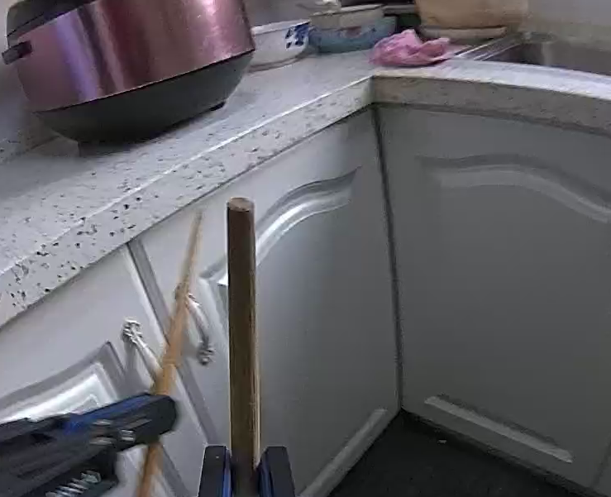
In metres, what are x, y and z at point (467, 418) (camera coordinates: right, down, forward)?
(0.329, 0.322, 0.938)

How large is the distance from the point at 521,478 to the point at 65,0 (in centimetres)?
111.3

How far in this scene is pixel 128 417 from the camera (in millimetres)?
206

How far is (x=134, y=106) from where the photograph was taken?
21.20 inches

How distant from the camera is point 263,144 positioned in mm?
554

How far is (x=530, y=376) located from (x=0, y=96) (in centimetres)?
101.2

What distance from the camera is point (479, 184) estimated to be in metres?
0.70

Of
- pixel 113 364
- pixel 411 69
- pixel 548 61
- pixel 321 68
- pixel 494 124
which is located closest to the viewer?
pixel 113 364

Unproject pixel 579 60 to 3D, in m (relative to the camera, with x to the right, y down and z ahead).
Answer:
(0.578, -0.410, 0.909)

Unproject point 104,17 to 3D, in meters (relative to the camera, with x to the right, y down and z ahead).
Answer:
(-0.200, -0.253, 0.473)

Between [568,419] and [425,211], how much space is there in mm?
441

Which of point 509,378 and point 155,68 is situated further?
point 509,378

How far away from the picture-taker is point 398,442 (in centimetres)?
104.1

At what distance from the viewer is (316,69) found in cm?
81.9

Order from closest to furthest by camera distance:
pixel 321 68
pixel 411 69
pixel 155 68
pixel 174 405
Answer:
pixel 174 405, pixel 155 68, pixel 411 69, pixel 321 68

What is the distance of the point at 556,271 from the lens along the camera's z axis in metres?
0.68

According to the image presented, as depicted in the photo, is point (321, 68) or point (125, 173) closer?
point (125, 173)

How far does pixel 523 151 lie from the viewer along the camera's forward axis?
0.63 m

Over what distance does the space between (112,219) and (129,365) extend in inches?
6.30

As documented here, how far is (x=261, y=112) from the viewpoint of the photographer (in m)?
0.59

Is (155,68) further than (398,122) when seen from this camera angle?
No

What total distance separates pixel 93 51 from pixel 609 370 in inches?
32.46

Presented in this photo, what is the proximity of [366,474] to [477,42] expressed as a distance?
0.88 metres
